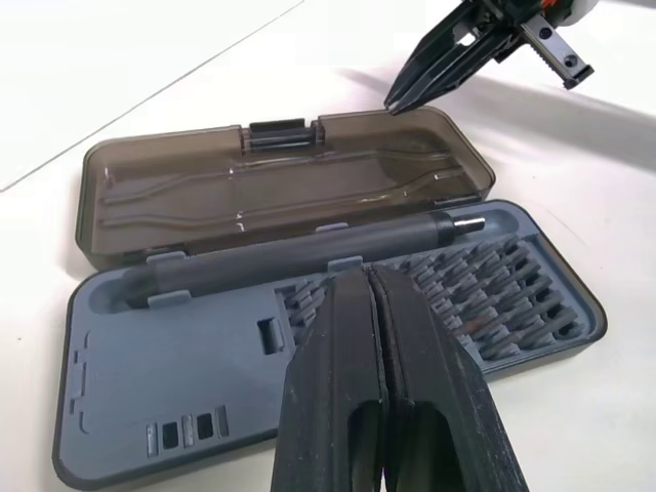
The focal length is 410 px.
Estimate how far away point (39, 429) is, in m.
0.13
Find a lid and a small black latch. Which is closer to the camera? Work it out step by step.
Lid: at (197, 192), depth ≈ 20.9 cm
Small black latch: at (285, 133), depth ≈ 23.4 cm
Depths: 20.9 < 23.4
Closer to the camera: lid
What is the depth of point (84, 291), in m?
0.16
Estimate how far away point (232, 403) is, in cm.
13.6
